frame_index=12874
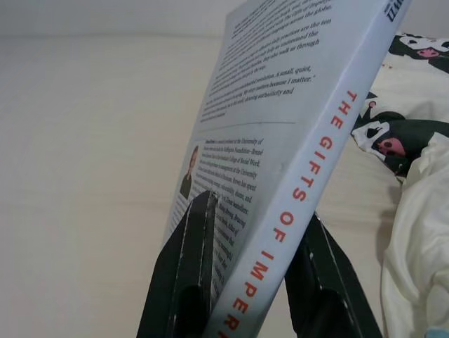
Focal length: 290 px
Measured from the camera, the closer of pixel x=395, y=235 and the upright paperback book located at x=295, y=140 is the upright paperback book located at x=295, y=140.
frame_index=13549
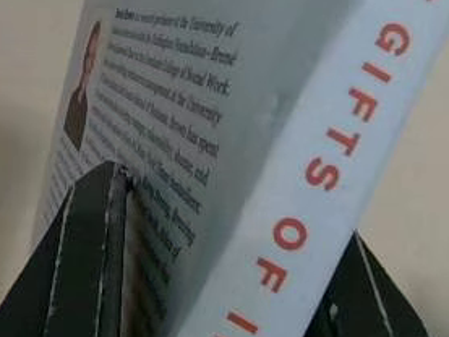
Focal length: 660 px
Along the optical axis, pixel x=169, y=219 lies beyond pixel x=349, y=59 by 0.02m.
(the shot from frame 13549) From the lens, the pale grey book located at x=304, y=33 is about 0.07m away.
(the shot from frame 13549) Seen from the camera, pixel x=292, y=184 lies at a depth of 0.07m.
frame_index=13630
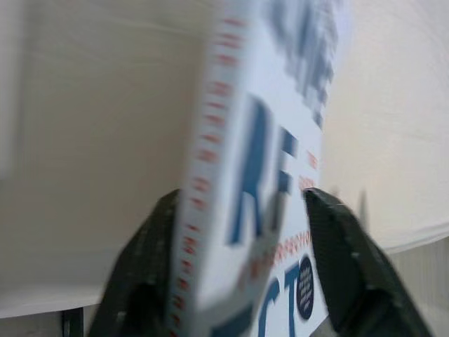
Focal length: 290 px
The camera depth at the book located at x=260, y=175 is 0.09m.
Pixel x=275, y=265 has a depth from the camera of 0.11m.
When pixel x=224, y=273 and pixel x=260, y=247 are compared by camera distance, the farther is pixel x=260, y=247.
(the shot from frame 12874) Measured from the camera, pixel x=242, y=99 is 0.14m away.
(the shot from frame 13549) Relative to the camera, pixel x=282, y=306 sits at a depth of 0.07m.
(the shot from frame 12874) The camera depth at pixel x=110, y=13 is 0.86m.
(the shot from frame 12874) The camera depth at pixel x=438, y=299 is 0.23m.
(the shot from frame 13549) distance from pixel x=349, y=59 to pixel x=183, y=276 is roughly 0.03m
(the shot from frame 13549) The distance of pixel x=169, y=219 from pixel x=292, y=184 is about 0.03m.
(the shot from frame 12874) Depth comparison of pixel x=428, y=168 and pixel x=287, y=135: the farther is pixel x=428, y=168.
